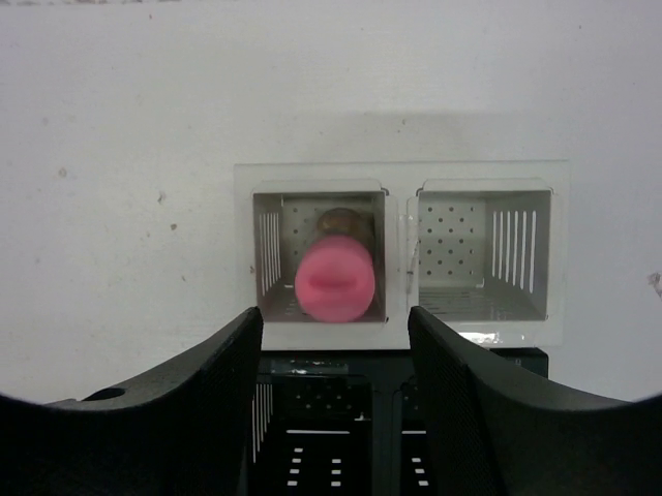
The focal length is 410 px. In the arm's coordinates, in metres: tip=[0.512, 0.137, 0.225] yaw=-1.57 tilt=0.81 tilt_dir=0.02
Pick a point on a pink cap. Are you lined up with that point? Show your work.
Pink cap: at (334, 281)
Spot straight below the gripper: (338, 284)
Offset right in the image ≈ -0.002 m
Offset up in the image ≈ 0.001 m
Image right, in the arm's axes = (cos(yaw), sin(yaw)) = (cos(-1.57), sin(-1.57)) = (0.001, -1.000)
Image up, in the arm's axes = (-sin(yaw), cos(yaw)) = (1.000, 0.001)
Move = offset right × image right + offset up × image up = -0.002 × (0.001, -1.000) + 0.001 × (1.000, 0.001) = (0.001, 0.002) m
Target = tip + move = (0.512, 0.137) + (0.001, 0.002) = (0.513, 0.139) m
Length of the move = √(0.001² + 0.002²) = 0.002 m
Lined up (within 0.02 m)? 0.002 < 0.02, so yes
